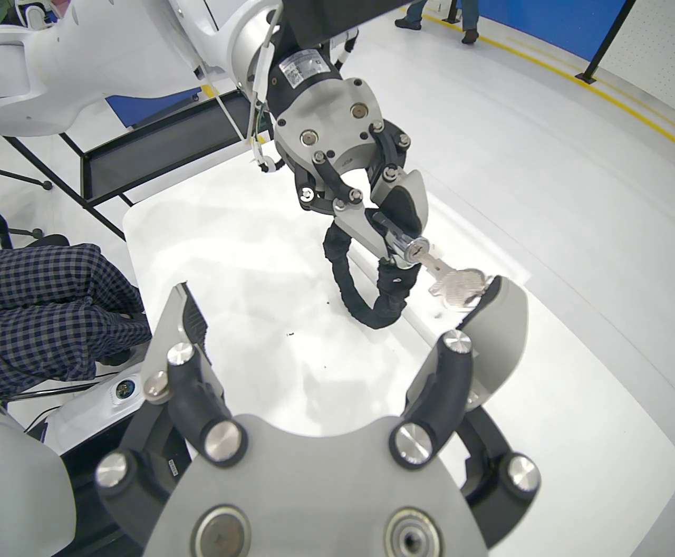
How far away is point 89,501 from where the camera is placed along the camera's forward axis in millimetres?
510

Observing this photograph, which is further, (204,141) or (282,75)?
(204,141)

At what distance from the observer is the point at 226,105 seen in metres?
1.126

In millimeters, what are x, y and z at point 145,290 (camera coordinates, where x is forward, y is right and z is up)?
(476, -351, -51)

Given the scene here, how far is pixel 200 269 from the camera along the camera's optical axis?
49.3cm

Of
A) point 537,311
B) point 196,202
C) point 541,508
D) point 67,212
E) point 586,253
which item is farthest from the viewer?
point 67,212

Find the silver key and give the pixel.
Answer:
(459, 281)

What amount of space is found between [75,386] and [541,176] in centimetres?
228.6

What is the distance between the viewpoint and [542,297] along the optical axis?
1.029 m

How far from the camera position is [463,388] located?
7.1 centimetres

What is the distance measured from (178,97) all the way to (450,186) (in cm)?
193.8

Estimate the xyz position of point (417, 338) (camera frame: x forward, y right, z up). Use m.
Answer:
(0.413, 0.151, -0.124)

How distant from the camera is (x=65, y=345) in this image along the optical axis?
53.6 centimetres

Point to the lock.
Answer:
(414, 248)

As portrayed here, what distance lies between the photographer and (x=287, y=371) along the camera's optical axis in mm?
401

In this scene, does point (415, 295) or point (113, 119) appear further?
point (113, 119)

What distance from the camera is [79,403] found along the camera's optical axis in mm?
618

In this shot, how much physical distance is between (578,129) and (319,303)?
2309 mm

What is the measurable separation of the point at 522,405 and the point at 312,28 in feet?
1.653
